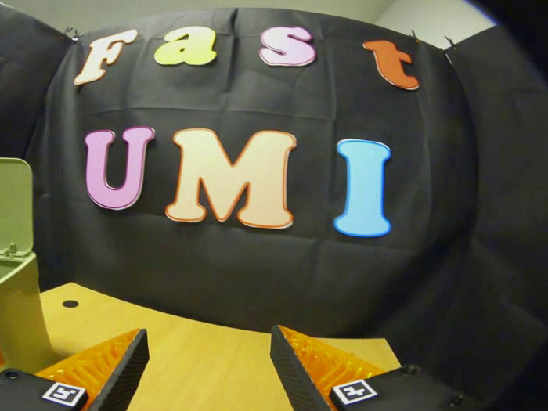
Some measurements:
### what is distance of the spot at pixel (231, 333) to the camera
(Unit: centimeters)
Approximately 59.3cm.

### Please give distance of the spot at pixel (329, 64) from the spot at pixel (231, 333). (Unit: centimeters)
Approximately 94.8cm.

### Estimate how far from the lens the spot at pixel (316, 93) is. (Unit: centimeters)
Approximately 69.1cm.

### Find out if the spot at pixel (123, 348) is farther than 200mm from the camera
No.

